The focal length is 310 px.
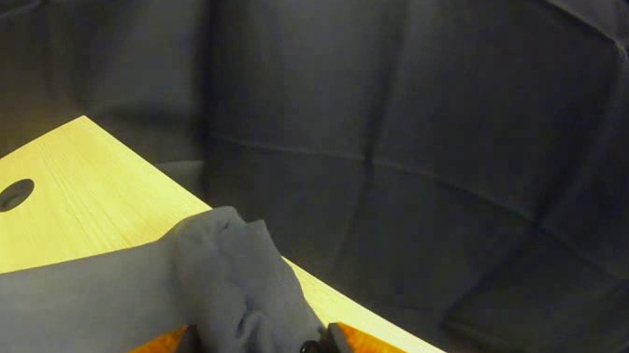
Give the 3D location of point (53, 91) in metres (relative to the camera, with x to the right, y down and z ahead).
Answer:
(-0.297, -0.128, 0.241)

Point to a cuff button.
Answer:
[308,350]

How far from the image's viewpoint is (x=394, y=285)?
17.68 inches

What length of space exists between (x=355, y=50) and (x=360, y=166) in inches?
6.53

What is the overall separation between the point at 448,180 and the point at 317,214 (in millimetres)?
191

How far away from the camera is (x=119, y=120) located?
34.4 cm

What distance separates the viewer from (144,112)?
0.365 meters

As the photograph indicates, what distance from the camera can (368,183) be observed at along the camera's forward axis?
39.5 cm

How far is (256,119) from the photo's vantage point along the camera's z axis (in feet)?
1.279

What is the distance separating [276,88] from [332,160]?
0.418 ft

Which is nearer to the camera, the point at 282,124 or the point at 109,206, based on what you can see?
the point at 109,206

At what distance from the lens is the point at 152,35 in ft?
1.012

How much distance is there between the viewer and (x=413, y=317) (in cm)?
46.8

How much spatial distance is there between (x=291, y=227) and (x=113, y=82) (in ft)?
1.135

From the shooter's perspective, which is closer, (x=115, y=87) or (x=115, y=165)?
(x=115, y=165)

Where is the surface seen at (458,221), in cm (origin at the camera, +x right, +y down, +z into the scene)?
(20.2, 6.5, 37.9)

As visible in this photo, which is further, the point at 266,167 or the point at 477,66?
the point at 266,167

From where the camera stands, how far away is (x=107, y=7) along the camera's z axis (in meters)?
0.233
